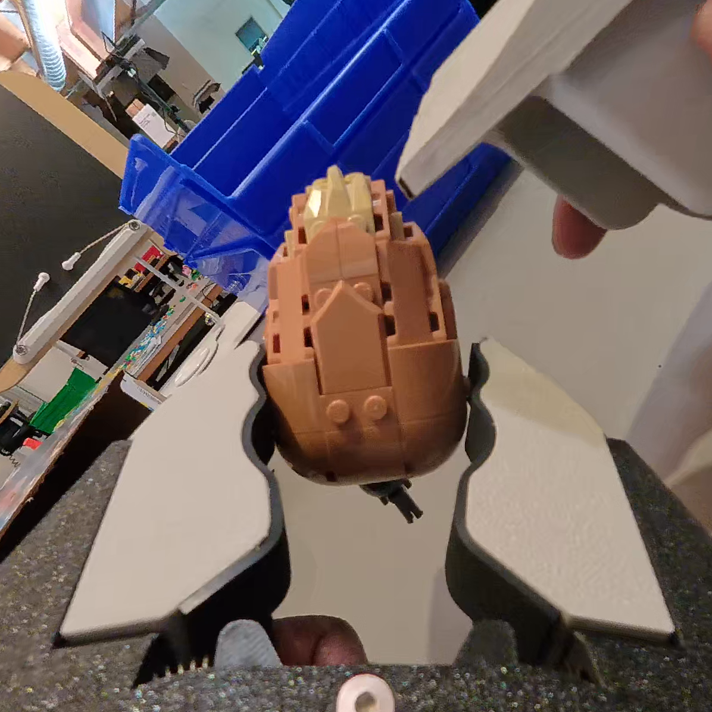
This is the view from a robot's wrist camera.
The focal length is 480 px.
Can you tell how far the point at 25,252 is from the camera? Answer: About 22.4 in
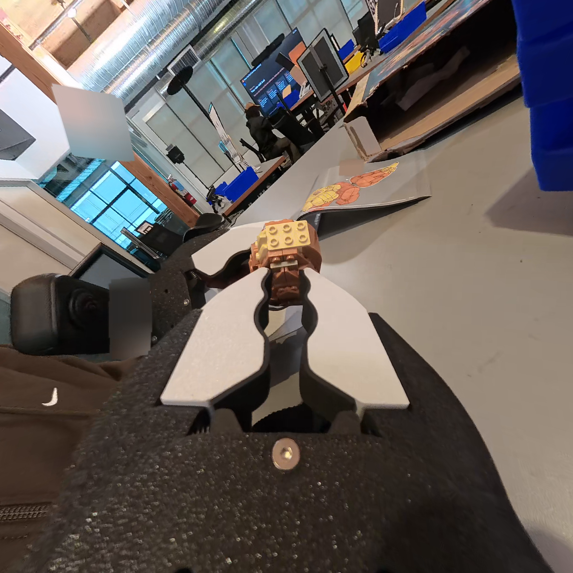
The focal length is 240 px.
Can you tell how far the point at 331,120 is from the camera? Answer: About 79.1 in
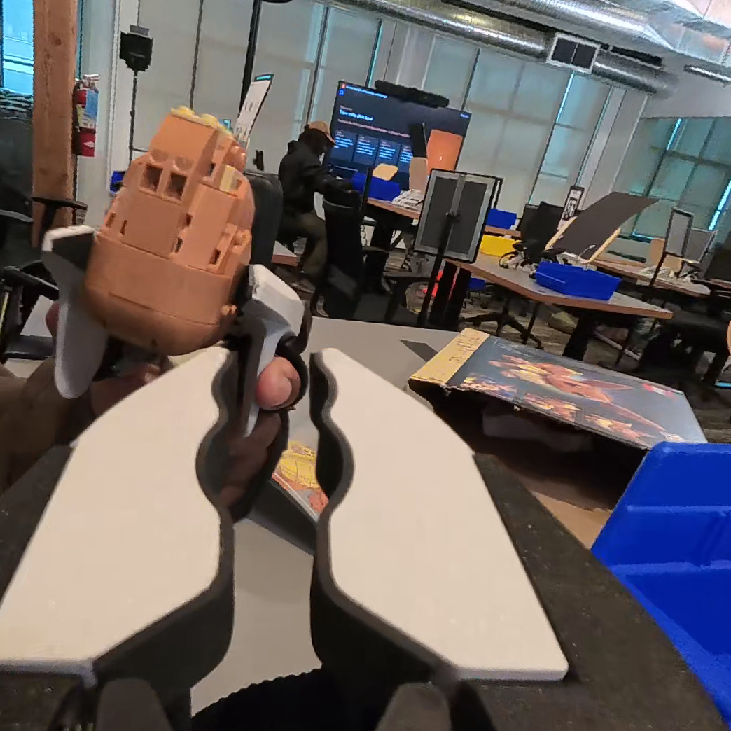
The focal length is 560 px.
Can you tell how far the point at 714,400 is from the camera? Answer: About 169.0 in
